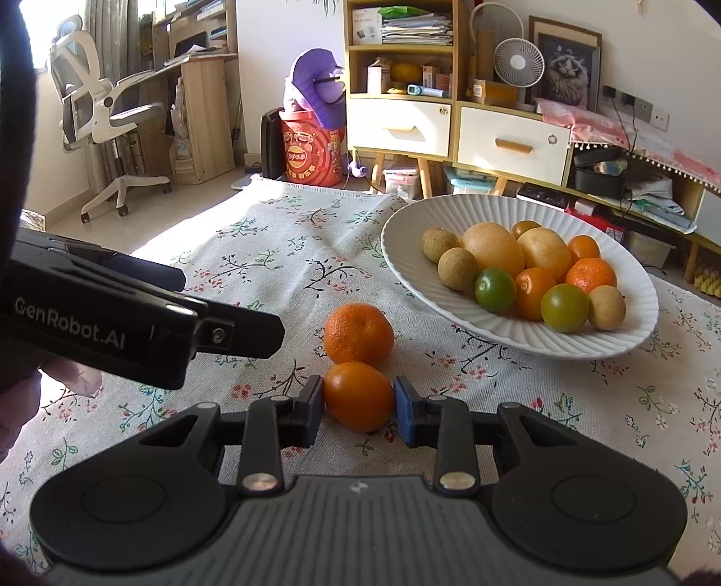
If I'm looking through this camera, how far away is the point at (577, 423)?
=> 13.7cm.
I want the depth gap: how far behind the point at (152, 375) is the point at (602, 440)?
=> 5.9cm.
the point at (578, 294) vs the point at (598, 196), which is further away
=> The point at (598, 196).
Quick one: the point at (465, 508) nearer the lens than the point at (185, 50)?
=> Yes.
